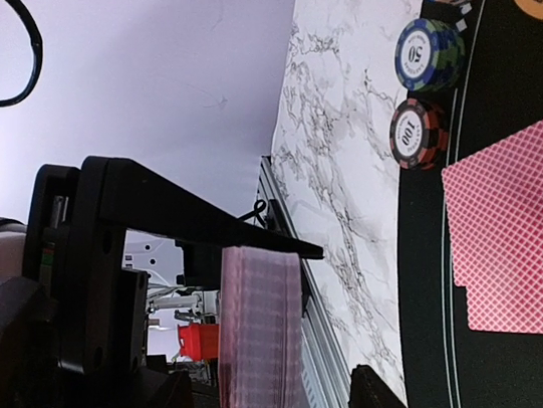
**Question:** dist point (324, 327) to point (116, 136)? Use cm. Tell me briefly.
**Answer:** Straight-line distance, point (324, 327) to point (116, 136): 47.1cm.

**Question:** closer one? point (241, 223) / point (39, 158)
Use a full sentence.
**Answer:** From the camera's viewpoint, the closer of point (241, 223) and point (39, 158) is point (241, 223).

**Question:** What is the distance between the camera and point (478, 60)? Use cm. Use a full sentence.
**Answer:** Looking through the camera, point (478, 60) is about 13.9cm away.

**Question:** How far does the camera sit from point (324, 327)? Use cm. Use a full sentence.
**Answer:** Along the camera's viewing axis, point (324, 327) is 34.2cm out.

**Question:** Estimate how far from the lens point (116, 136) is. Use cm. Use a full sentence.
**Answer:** The distance between the camera and point (116, 136) comes out to 56.7cm.

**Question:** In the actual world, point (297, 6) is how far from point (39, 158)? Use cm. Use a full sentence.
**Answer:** The distance from point (297, 6) to point (39, 158) is 53.0cm.

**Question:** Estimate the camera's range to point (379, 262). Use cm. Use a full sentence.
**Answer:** The depth of point (379, 262) is 24.2cm.

